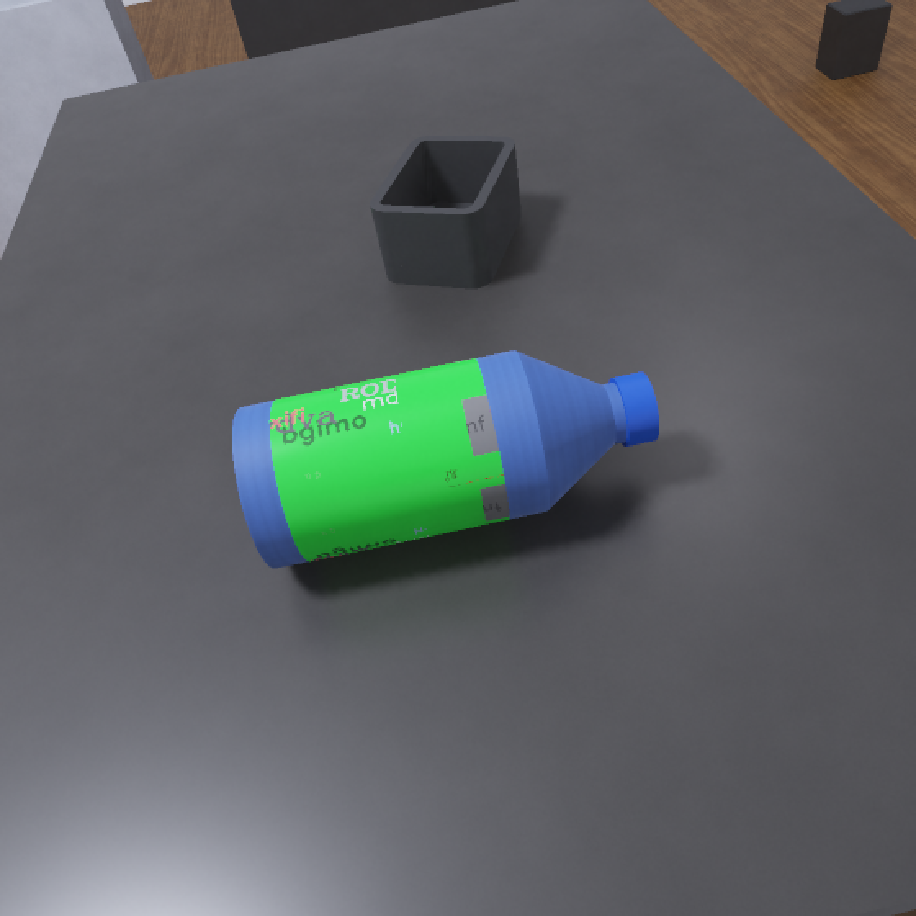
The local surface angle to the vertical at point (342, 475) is 43 degrees.
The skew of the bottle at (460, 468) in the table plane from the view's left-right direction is 9 degrees.
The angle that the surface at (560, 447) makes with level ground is 66 degrees.
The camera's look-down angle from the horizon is 47 degrees.
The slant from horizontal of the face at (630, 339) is 0 degrees.
